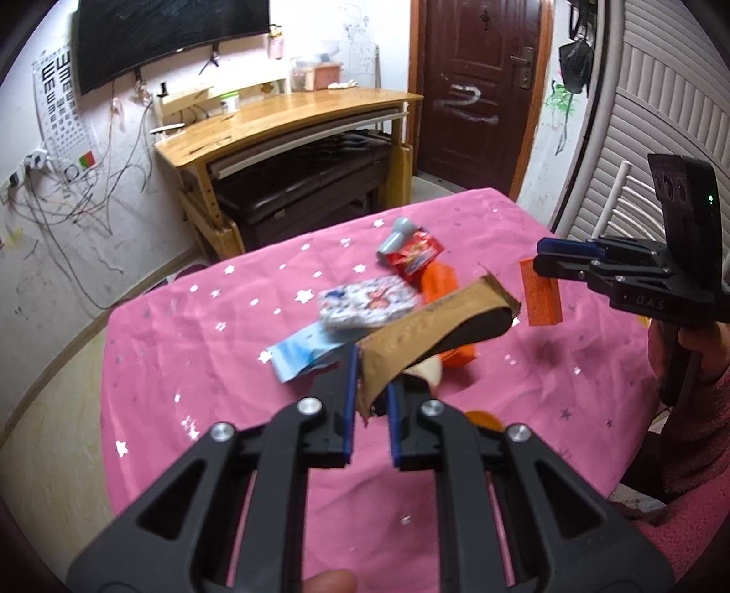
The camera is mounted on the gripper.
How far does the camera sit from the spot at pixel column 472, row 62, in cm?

122.0

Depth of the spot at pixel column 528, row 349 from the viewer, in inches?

8.6

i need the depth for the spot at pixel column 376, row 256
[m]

0.289

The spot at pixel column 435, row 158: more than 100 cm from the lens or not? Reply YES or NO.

YES.

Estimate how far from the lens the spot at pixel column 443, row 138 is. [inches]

68.2

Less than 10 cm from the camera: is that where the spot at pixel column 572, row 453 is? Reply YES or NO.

NO.

